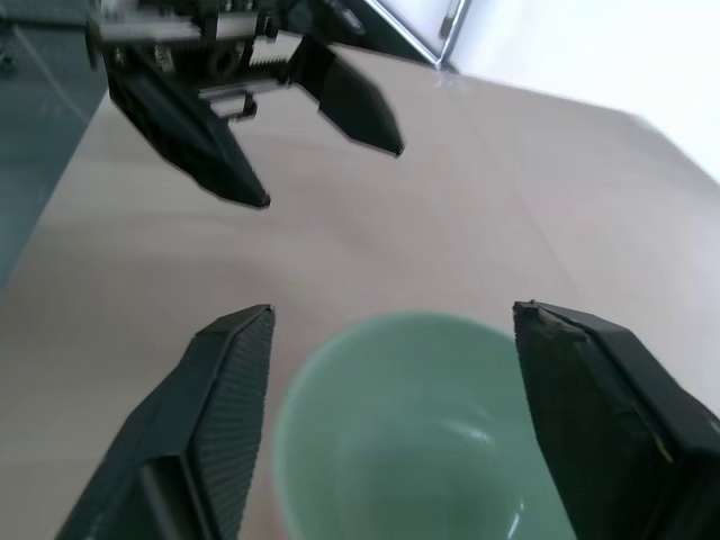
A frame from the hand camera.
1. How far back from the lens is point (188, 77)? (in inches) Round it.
Estimated at 8 in.
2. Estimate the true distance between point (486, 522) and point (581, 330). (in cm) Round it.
approx 15 cm
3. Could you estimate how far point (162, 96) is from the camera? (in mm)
Approximately 158 mm.
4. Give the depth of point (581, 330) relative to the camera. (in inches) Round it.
3 in from the camera.
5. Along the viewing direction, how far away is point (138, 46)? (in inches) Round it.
About 6 in from the camera.
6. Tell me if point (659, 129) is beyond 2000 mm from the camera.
no
